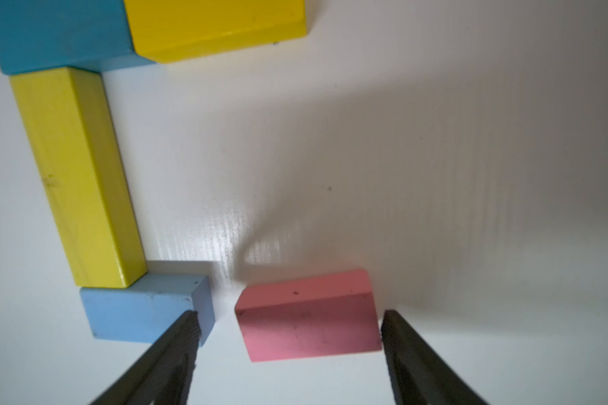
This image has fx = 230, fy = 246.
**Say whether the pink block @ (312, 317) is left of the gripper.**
No

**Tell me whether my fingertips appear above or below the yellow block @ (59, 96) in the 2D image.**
Below

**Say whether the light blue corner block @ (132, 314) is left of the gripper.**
Yes

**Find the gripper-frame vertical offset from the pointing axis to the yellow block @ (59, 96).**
Up: 8.1 cm

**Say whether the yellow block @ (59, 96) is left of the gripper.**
Yes

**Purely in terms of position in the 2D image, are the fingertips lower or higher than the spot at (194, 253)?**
Lower

